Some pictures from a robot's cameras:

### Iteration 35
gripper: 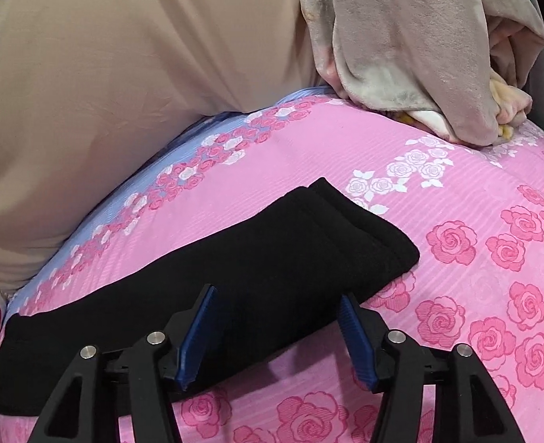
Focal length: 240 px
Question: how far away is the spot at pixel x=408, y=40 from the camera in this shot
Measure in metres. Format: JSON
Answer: {"result_m": 0.222}

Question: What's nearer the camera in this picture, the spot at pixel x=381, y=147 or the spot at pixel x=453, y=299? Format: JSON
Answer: {"result": "spot at pixel x=453, y=299"}


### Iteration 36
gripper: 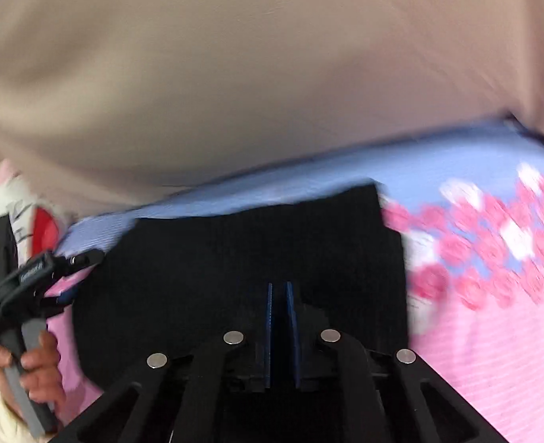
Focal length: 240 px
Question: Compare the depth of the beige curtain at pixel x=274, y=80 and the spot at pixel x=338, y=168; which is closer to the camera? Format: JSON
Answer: {"result": "beige curtain at pixel x=274, y=80"}

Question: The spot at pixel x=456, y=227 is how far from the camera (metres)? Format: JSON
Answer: {"result_m": 0.171}

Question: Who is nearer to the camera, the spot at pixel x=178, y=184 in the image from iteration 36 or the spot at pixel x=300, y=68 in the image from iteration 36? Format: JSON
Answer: {"result": "spot at pixel x=300, y=68 in the image from iteration 36"}

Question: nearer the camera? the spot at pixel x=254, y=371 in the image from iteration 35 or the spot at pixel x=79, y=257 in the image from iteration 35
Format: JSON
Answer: {"result": "spot at pixel x=254, y=371 in the image from iteration 35"}

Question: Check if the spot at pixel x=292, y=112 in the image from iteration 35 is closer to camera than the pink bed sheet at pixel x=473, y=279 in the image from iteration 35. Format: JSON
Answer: {"result": false}

